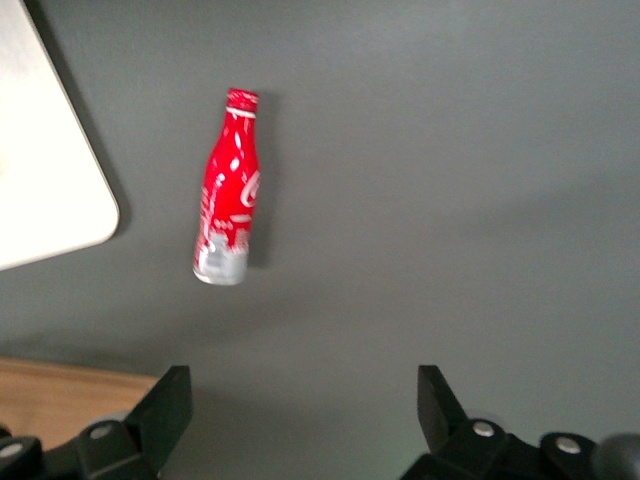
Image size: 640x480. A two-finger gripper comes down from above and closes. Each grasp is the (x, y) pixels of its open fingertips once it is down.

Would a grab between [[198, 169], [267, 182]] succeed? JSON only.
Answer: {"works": true}

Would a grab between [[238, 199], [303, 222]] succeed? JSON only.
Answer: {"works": false, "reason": "finger_hits_object"}

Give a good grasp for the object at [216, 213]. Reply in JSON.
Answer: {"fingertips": [[194, 181], [268, 193]]}

